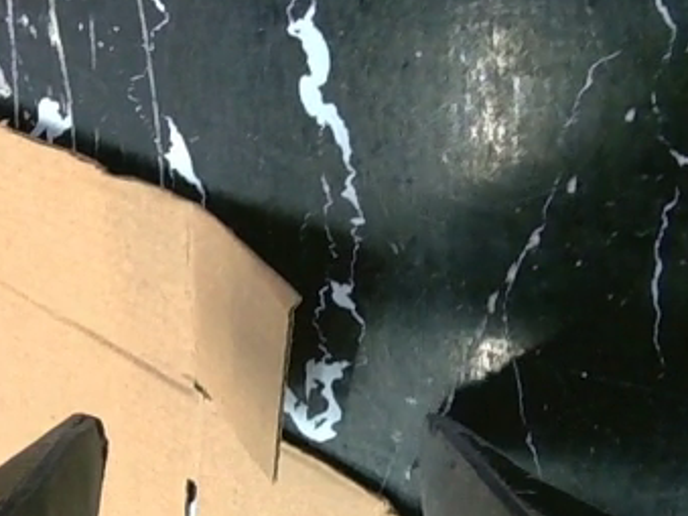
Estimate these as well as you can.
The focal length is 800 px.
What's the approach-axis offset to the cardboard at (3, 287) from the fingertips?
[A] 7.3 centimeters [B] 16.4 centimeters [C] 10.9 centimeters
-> [A] 7.3 centimeters
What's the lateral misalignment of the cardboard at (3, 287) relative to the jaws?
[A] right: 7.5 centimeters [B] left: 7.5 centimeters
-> [B] left: 7.5 centimeters
